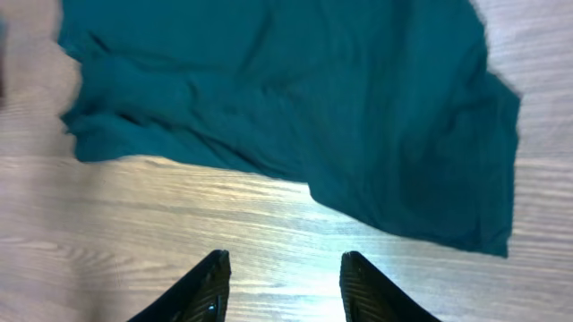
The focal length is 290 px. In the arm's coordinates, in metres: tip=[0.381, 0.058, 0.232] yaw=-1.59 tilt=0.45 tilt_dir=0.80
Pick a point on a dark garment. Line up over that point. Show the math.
Dark garment: at (335, 94)
Going straight down, the gripper lands at: (357, 166)
Gap right in the picture ≈ -0.028 m
Gap up in the picture ≈ 0.078 m
Picture right, in the arm's axes = (cos(yaw), sin(yaw)) = (cos(-1.59), sin(-1.59)) = (-0.019, -1.000)
Picture up, in the arm's axes = (-sin(yaw), cos(yaw)) = (1.000, -0.019)
Move = gap right × picture right + gap up × picture up = -0.028 × (-0.019, -1.000) + 0.078 × (1.000, -0.019) = (0.079, 0.027) m
Target = tip + move = (0.381, 0.058) + (0.079, 0.027) = (0.460, 0.085) m
Distance to move = √(0.079² + 0.027²) = 0.083 m
Lined up before moving (within 0.02 m)? 0.083 ≥ 0.02, so no
